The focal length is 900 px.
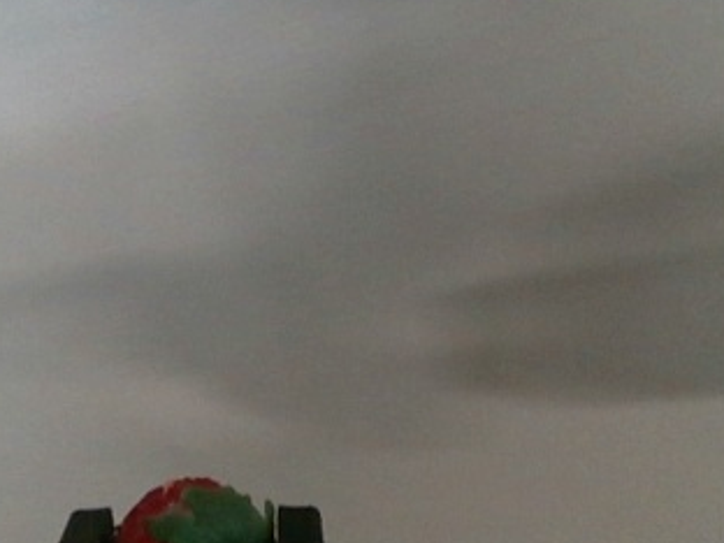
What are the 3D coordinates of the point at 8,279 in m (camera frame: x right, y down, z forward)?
(-0.100, 0.002, 0.245)

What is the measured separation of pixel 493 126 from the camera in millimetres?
178

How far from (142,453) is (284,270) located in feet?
0.280

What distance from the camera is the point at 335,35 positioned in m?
0.178

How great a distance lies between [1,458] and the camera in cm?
28.6

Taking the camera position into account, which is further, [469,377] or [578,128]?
[469,377]

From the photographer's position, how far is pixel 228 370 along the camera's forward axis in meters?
0.232

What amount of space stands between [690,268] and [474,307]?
4.4 cm

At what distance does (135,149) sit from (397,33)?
0.072 meters

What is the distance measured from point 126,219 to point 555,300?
104mm

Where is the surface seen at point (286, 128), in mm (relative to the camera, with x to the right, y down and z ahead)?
(-17, -31, 193)

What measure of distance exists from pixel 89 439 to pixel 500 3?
6.96 inches

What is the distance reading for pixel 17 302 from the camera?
24.8 centimetres

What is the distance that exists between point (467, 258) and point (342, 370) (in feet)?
0.150

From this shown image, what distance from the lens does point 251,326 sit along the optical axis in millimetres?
222

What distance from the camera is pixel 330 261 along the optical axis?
8.07 inches

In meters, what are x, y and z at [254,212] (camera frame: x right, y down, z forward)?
(-0.025, -0.014, 0.206)

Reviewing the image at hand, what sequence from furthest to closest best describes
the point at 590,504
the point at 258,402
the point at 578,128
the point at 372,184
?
the point at 258,402 > the point at 590,504 > the point at 372,184 > the point at 578,128

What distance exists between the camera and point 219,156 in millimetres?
202

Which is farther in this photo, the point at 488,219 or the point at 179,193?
the point at 179,193

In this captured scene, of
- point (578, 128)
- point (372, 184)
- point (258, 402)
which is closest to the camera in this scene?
point (578, 128)

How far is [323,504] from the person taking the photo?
9.54 inches

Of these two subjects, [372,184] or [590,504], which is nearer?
[372,184]
